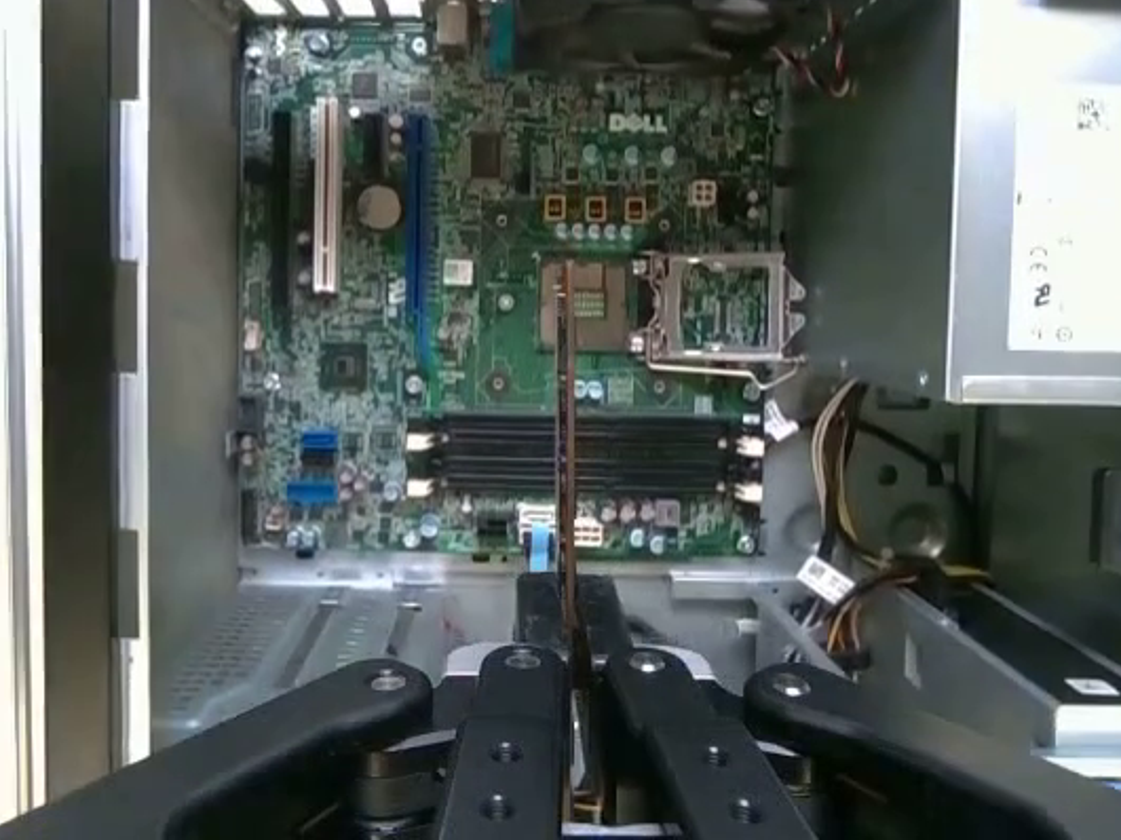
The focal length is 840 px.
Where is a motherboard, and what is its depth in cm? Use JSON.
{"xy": [425, 186], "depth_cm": 38.2}
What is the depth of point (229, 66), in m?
0.371
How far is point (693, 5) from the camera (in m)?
0.258
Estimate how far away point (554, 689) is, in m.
0.109
